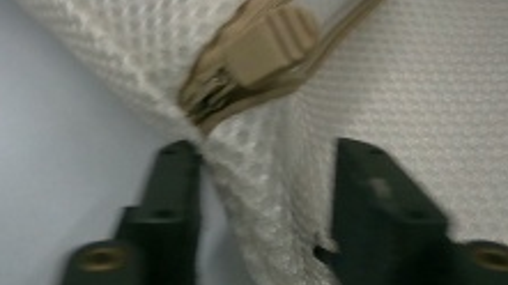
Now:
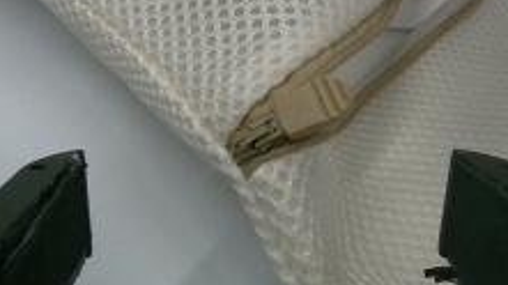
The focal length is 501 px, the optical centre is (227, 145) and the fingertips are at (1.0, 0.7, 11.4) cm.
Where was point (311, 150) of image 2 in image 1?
[278, 102]
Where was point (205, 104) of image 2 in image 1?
[147, 55]
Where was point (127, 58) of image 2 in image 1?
[55, 7]
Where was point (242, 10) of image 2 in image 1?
out of view
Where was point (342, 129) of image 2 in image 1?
[309, 77]
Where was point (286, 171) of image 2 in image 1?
[247, 130]
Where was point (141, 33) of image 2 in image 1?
out of view
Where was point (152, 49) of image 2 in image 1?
out of view
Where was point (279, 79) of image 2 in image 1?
[228, 13]
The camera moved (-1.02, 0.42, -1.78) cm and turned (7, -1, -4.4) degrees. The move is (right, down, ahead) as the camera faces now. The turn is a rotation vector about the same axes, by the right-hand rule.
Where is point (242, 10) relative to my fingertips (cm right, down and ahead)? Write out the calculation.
Same point in image 1: out of view, so can't triangulate
Depth ≈ 13.3 cm
Right of the camera = (x - centre x) · depth / focal length = (242 - 227) · 13.3 / 501 = 0.4 cm
Down from the camera = (y - centre y) · depth / focal length = (10 - 145) · 13.3 / 501 = -3.6 cm
From the fingertips = (right, down, depth) - fingertips = (0.4, -3.6, 13.3) - (1.0, 0.7, 11.4) = (-0.6, -4.3, 1.9) cm
If I closed now, would that point be between the fingertips? no
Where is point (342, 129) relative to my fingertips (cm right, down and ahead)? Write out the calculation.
Same point in image 1: (309, 77)
Lens distortion: small
Without the rotation = (309, 77) rotated by (-7, 1, 4.4) degrees = (320, 145)
Shift in x = 320 - 342 = -22 px
Pixels from centre = 320 - 227 = 93 px
Depth = (focal length · move right - pixels from centre · move ahead) / shift = (501 · (-1.02) - 93 · (-1.78)) / (-22) = (-511.02 - (-165.54)) / (-22) = -345.48 / (-22) = 15.7 cm
Right of the camera = (x - centre x) · depth / focal length = (342 - 227) · 15.7 / 501 = 3.6 cm
Down from the camera = (y - centre y) · depth / focal length = (129 - 145) · 15.7 / 501 = -0.5 cm
From the fingertips = (right, down, depth) - fingertips = (3.6, -0.5, 15.7) - (1.0, 0.7, 11.4) = (2.6, -1.2, 4.3) cm
If I closed now, would that point be between the fingertips? no
